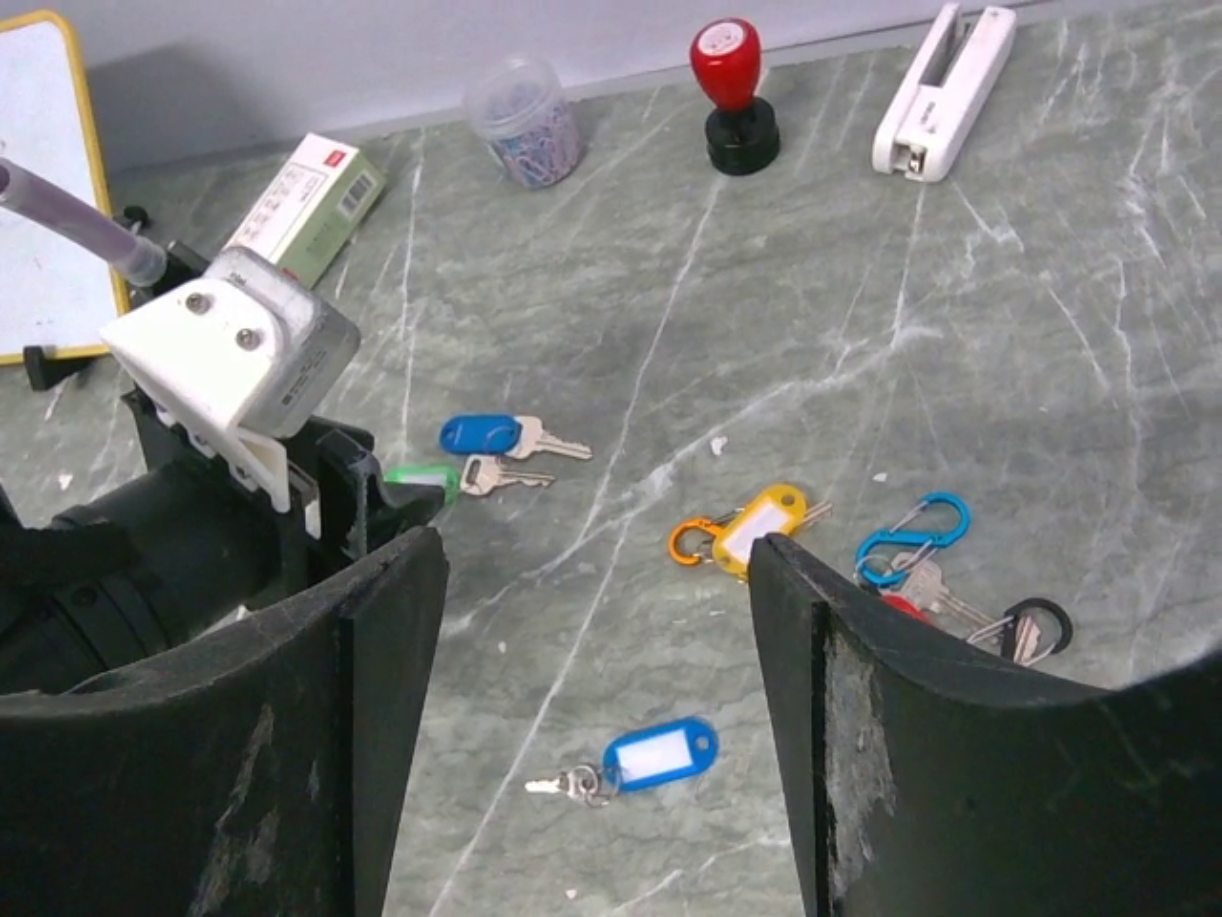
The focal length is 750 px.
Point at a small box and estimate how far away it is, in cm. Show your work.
Location: (298, 224)
Edge pixels: (272, 183), (347, 238)
Apparent size = sqrt((347 - 272)^2 + (238 - 183)^2) = 93 px
Physical size ≈ 6.0 cm
Depth = focal length * physical size / apparent size = 750 * 6.0 / 93 = 48.4 cm
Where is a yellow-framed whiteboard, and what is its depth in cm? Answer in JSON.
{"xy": [62, 291], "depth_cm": 49.8}
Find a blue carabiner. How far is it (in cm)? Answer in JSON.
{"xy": [898, 535], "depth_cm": 31.8}
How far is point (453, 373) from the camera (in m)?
0.434
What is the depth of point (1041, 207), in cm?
36.6
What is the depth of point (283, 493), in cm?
23.6
